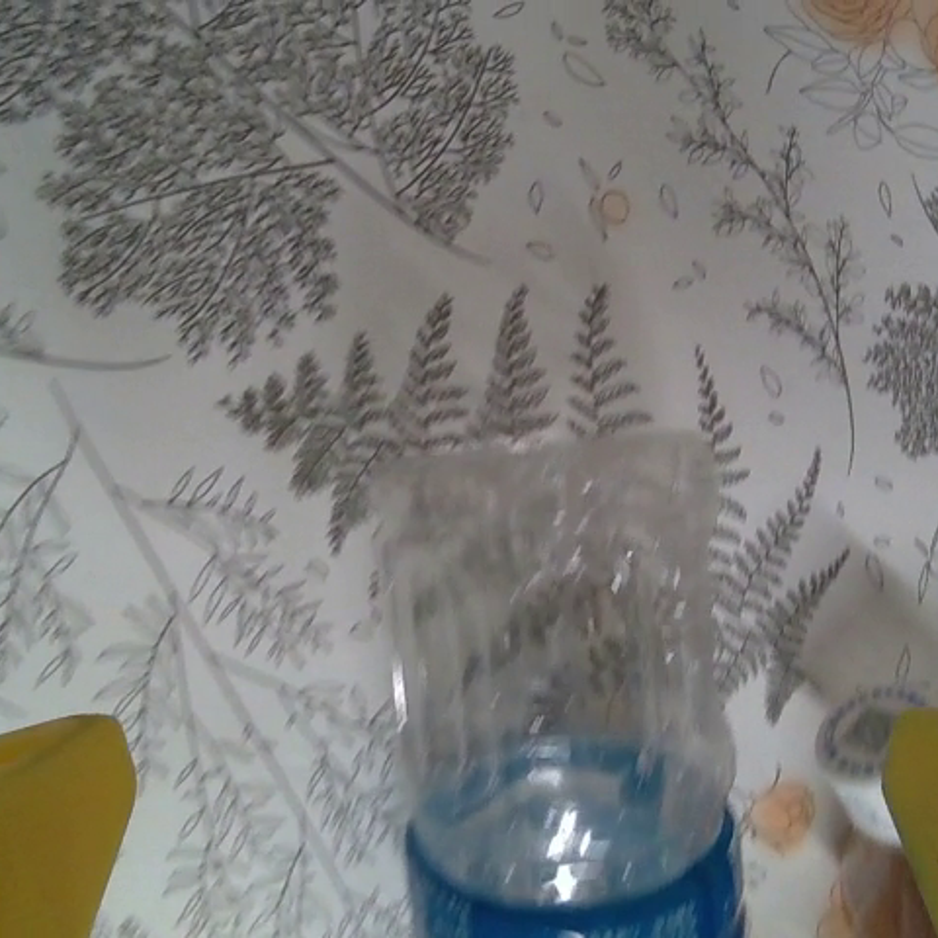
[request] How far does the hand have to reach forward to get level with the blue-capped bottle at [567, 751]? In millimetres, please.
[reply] 30 mm.
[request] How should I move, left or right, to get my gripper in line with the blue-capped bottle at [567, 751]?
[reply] Right.
